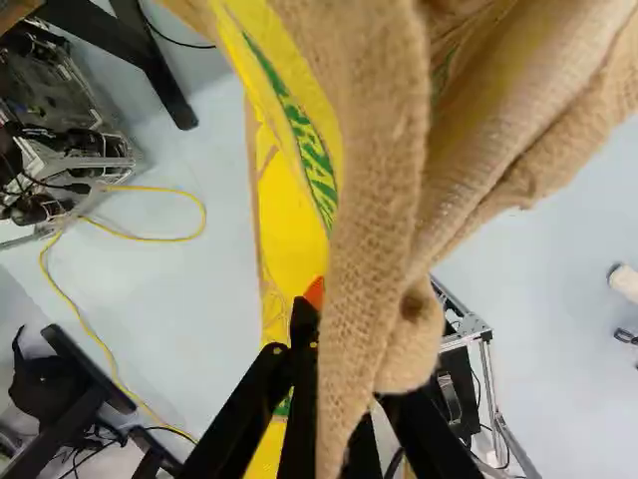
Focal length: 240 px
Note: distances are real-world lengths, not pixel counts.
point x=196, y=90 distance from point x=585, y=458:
119.5 inches
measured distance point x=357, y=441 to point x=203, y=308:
45.8 inches
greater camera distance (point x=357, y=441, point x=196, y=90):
Point x=196, y=90
